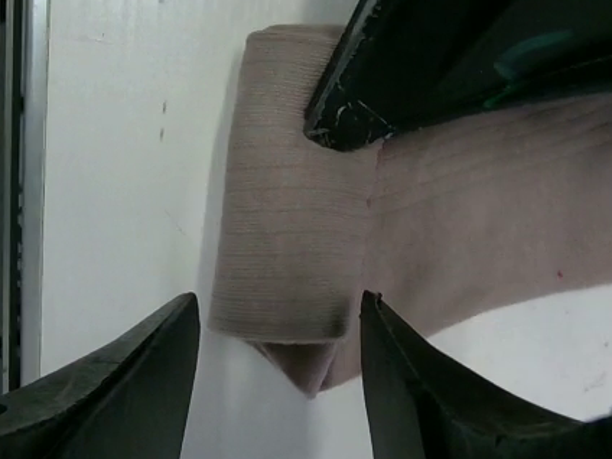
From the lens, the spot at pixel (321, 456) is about 20.2 centimetres away.
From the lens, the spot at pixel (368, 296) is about 15.7 centimetres away.
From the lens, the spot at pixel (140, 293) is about 17.9 centimetres away.
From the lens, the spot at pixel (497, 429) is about 6.5 centimetres away.
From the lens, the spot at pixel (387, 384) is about 10.1 centimetres away.
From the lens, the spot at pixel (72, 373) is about 9.2 centimetres away.
